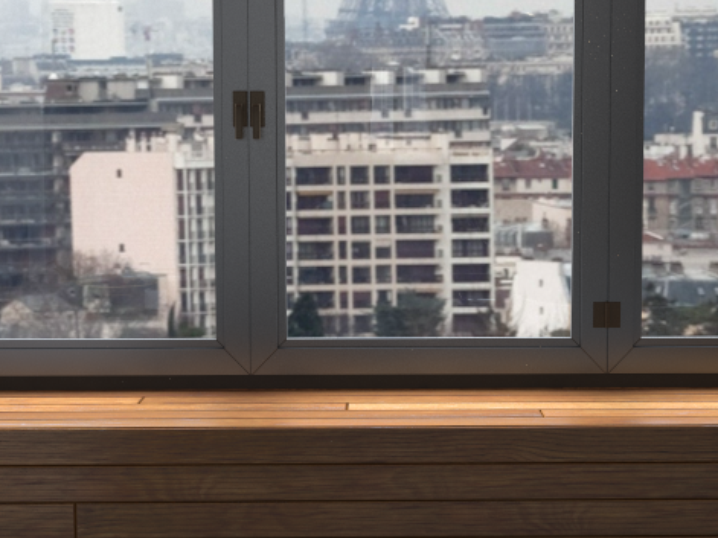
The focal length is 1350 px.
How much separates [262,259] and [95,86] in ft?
2.10

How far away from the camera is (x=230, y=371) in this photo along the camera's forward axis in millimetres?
3660

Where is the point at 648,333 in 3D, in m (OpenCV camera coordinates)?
(0.79, 0.17, 3.65)

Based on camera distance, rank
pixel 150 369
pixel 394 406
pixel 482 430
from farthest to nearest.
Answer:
pixel 150 369, pixel 394 406, pixel 482 430

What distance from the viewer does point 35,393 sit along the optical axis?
3.63 metres

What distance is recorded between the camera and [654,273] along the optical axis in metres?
3.63

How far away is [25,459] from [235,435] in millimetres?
497

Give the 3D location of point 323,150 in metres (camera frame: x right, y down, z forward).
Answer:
(-0.09, -0.32, 3.61)

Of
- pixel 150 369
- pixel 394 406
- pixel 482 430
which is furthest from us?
pixel 150 369

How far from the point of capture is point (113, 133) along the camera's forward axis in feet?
11.9

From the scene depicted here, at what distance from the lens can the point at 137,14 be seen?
3.58 meters

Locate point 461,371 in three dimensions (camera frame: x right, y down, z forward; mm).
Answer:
(276, 275, 3649)

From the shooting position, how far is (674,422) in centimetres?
322

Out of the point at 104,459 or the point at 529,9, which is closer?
the point at 104,459

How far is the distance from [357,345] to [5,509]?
1.00 m

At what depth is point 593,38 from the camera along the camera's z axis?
355 centimetres

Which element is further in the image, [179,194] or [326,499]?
[179,194]

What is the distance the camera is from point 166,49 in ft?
11.8

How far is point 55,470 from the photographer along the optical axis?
3231mm

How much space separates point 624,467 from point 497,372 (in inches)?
21.4

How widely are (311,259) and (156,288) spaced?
424mm

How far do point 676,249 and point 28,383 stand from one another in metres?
1.78

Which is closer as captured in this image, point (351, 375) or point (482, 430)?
point (482, 430)
